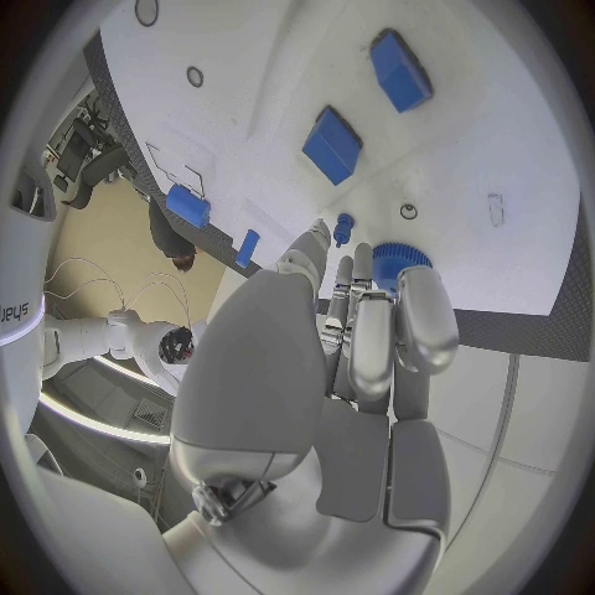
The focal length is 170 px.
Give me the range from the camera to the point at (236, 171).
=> The point at (236, 171) is at a depth of 0.126 metres.
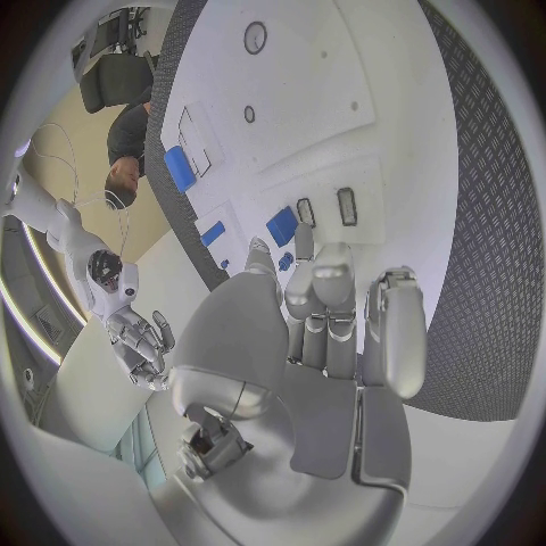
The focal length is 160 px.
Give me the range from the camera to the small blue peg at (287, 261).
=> The small blue peg at (287, 261) is at a depth of 0.182 metres.
